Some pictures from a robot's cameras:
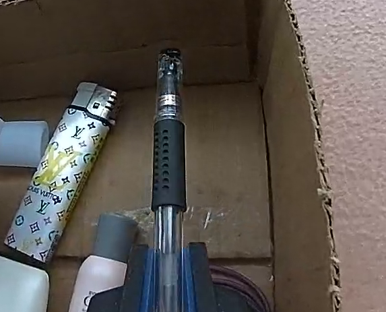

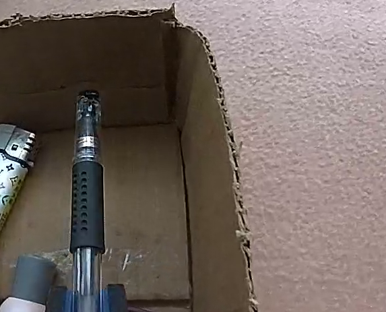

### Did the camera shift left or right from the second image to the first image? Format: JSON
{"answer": "left"}

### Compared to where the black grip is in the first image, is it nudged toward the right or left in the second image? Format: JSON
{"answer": "left"}

